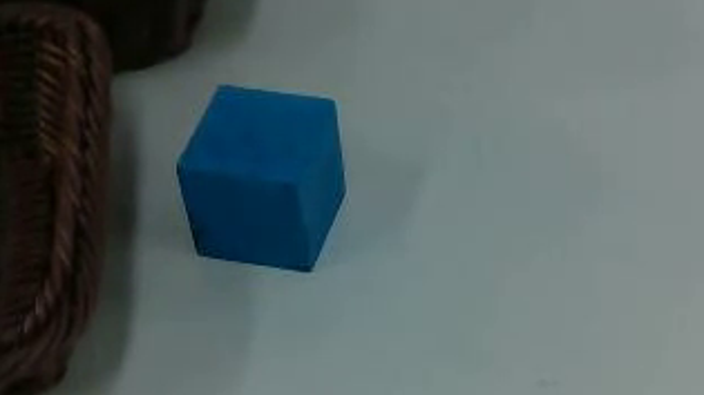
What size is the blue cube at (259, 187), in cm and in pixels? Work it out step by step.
True size ≈ 6.7 cm
Endpoints: (250, 262), (272, 91)
Apparent size = √((272 - 250)² + (262 - 91)²) = 172 px
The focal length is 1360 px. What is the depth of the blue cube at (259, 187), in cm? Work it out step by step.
Distance = focal length × true size / apparent size = 1360 × 6.7 / 172 = 53.0 cm
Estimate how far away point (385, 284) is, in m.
0.531
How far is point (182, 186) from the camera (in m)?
0.519
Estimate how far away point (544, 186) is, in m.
0.560
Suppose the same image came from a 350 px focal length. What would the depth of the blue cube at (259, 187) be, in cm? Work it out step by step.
Distance = focal length × true size / apparent size = 350 × 6.7 / 172 = 13.6 cm
